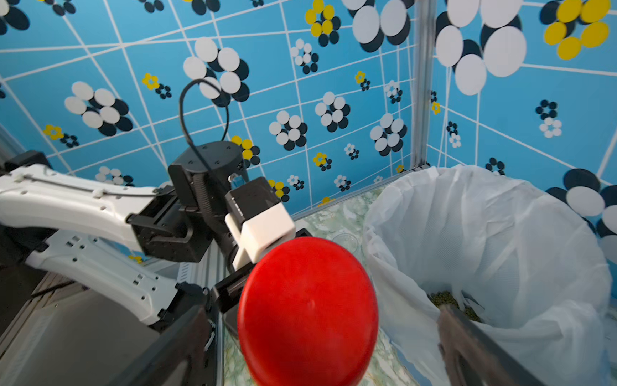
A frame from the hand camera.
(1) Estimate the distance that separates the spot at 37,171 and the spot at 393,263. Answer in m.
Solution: about 0.438 meters
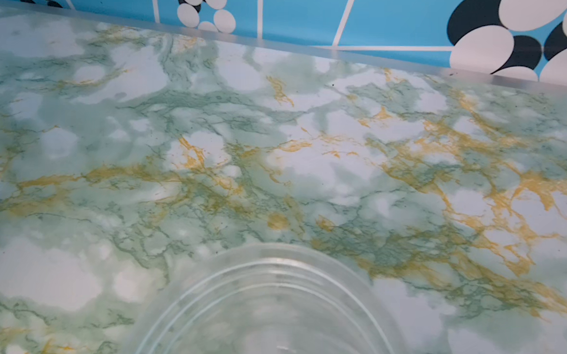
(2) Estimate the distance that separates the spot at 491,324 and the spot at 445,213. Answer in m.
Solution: about 0.077 meters
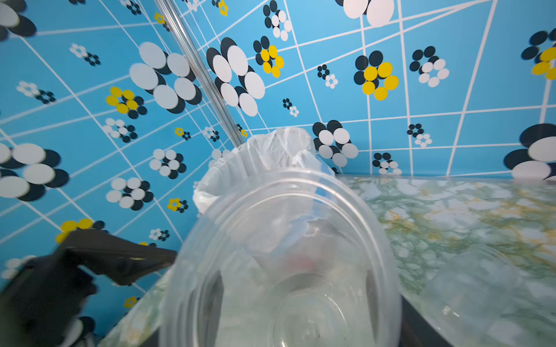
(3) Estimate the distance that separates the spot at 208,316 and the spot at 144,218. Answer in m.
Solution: about 0.719 meters
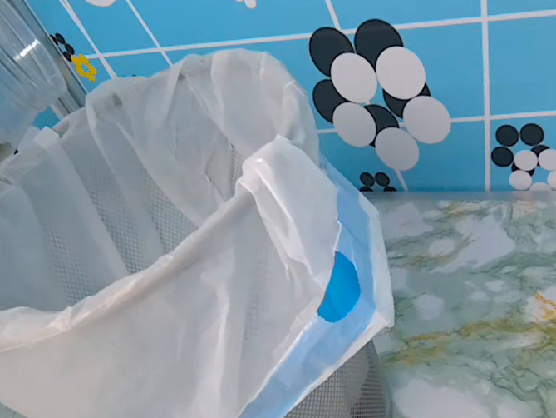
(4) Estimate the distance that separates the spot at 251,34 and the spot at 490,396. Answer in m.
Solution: about 0.449 meters
